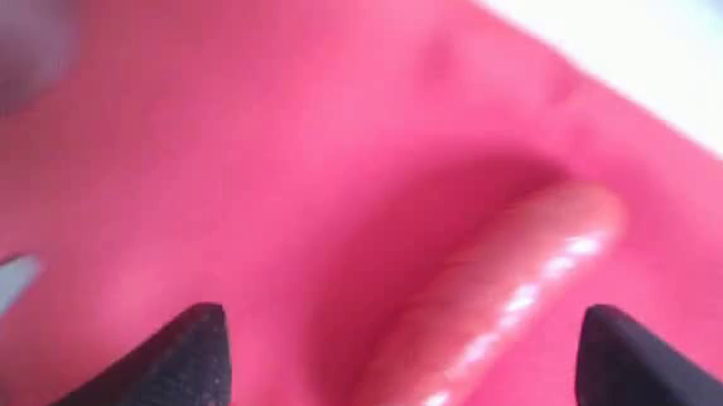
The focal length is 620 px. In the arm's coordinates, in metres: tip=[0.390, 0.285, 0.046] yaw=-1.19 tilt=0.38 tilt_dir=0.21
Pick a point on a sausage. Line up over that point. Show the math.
Sausage: pixel (487, 307)
Going straight down, the gripper lands at: (387, 293)
Gap right in the picture: about 0.025 m
Gap up in the picture: about 0.000 m
Picture right, in the arm's axes = (cos(yaw), sin(yaw)) = (cos(-1.19), sin(-1.19)) = (0.372, -0.928)
Picture up, in the arm's axes = (-sin(yaw), cos(yaw)) = (0.928, 0.372)
Move = gap right * picture right + gap up * picture up = 0.025 * (0.372, -0.928) + 0.000 * (0.928, 0.372) = (0.009, -0.023) m
New position = tip + move = (0.390, 0.285) + (0.009, -0.023) = (0.399, 0.262) m
Length of the move = sqrt(0.009^2 + (-0.023)^2) = 0.025 m
Lined up already (within 0.02 m)? 0.025 >= 0.02, so no
